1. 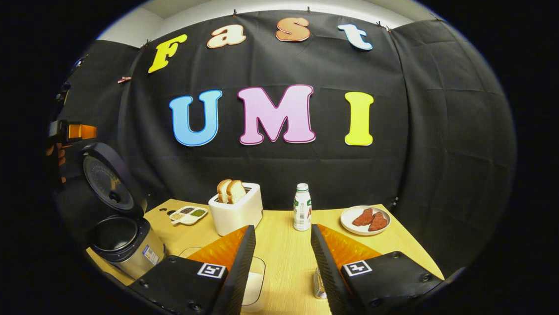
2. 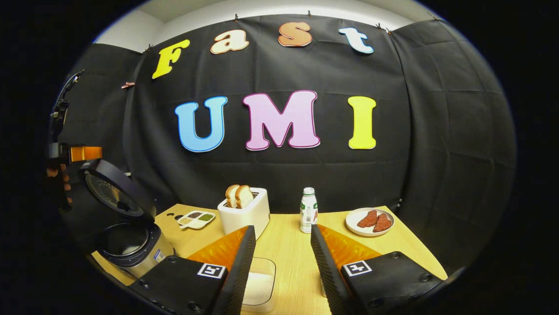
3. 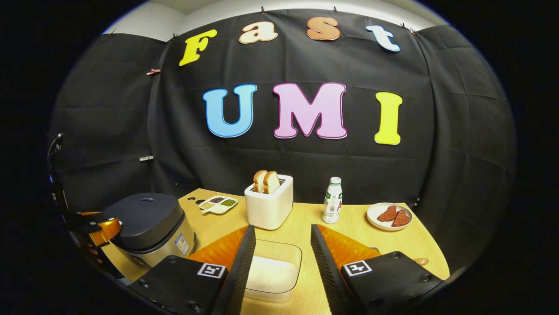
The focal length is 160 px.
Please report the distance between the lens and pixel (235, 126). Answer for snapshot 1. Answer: 29.5 in.
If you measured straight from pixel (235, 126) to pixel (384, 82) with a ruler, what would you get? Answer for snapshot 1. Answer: 35.0 in.
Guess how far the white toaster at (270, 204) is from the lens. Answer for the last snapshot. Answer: 20.1 in.
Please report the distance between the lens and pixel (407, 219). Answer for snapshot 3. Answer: 16.6 in.
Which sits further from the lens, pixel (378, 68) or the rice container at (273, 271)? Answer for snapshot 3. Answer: Pixel (378, 68).
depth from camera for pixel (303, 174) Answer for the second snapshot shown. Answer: 30.9 in.
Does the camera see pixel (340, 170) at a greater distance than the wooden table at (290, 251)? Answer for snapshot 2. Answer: Yep.
